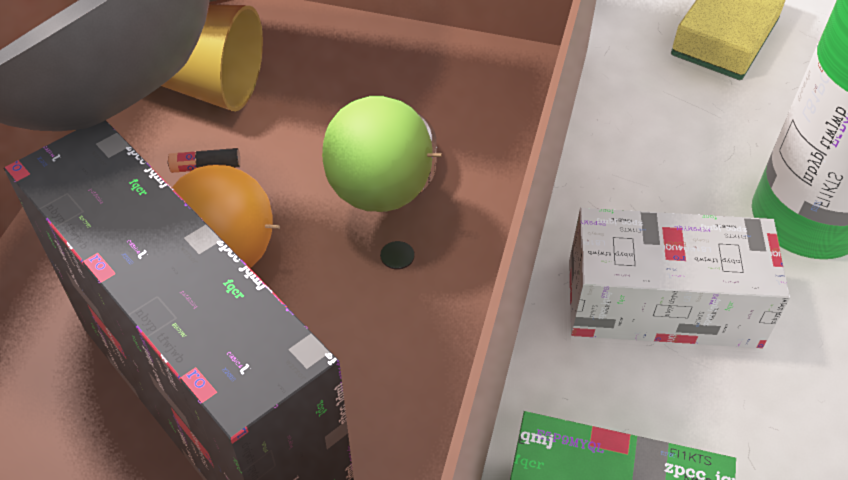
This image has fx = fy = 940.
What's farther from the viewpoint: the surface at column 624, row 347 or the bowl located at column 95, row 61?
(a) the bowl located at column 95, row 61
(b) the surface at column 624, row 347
(b)
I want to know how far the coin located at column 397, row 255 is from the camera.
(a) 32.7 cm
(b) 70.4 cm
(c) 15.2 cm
(b)
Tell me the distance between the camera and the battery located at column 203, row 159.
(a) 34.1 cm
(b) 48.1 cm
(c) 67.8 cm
(c)
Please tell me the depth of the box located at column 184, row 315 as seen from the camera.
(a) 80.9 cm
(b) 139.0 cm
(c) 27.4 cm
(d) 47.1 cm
(d)
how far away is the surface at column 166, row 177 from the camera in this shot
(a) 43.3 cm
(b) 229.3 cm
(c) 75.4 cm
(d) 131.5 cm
(c)
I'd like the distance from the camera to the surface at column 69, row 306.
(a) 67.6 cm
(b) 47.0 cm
(a)
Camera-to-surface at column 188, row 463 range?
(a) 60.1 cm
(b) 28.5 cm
(a)
